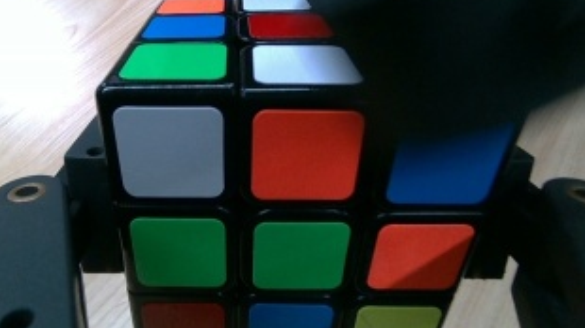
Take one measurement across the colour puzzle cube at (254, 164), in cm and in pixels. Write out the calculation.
True size ≈ 6.1 cm
Endpoints: (110, 164), (504, 164)
Size in the image = 504 − 110 = 394 px
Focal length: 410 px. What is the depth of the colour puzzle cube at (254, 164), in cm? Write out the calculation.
Distance = focal length × true size ÷ size in the image = 410 × 6.1 ÷ 394 = 6.3 cm
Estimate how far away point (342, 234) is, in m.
0.068
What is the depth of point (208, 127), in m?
0.061
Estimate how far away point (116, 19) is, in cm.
28.0
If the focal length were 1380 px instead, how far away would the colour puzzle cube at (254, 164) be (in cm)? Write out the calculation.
Distance = focal length × true size ÷ size in the image = 1380 × 6.1 ÷ 394 = 21.4 cm
